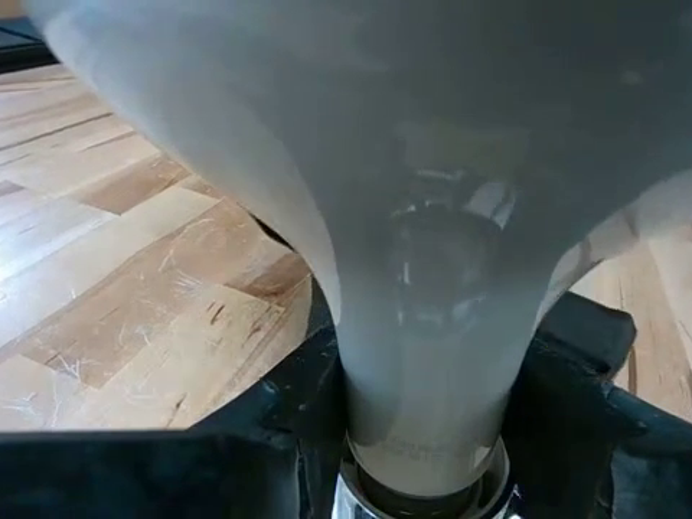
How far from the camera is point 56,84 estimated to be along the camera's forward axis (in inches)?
19.78

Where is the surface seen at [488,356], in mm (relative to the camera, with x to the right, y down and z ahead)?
(23, 16, 74)

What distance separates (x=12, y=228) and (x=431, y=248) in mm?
317

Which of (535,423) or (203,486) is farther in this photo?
(535,423)

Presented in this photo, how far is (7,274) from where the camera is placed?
26.1 cm

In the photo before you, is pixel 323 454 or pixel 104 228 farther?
pixel 104 228

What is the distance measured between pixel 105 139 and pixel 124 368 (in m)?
0.270

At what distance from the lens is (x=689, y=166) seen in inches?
2.12

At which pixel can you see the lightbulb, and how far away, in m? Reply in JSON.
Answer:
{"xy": [423, 289], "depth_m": 0.069}

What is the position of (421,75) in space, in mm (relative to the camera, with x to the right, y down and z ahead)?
(8, -20, 50)

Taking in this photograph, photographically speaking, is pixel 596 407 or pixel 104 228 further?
pixel 104 228

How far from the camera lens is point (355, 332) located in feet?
0.255

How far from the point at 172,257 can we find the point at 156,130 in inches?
9.96

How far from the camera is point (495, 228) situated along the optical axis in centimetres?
6.2

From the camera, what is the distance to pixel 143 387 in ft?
0.710

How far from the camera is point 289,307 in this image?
0.278m

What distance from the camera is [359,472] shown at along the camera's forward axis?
3.61 inches
